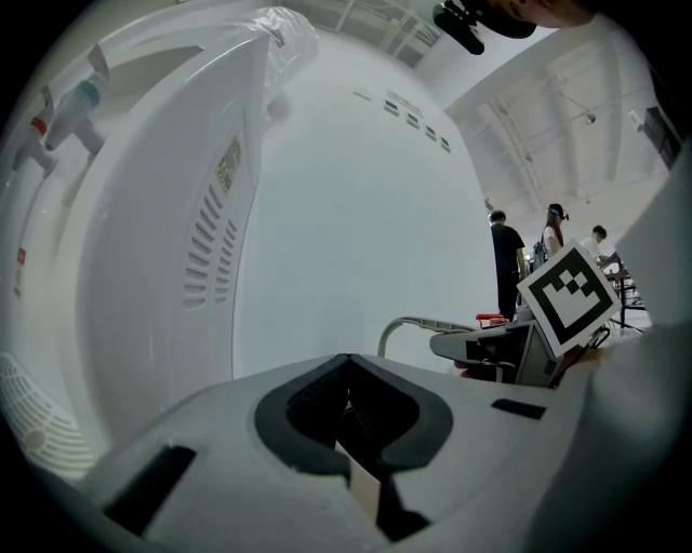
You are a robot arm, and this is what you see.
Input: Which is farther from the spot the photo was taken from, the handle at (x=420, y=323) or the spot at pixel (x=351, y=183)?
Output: The spot at pixel (x=351, y=183) is further away.
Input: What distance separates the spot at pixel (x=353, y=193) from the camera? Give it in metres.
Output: I'd say 0.408 m.
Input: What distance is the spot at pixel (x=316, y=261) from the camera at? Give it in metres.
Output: Depth: 0.349 m.
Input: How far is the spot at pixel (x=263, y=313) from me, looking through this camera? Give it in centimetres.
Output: It's about 29.3 cm away.
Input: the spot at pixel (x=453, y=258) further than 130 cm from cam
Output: no
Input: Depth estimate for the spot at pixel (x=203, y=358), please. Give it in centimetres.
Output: Depth: 14.4 cm.
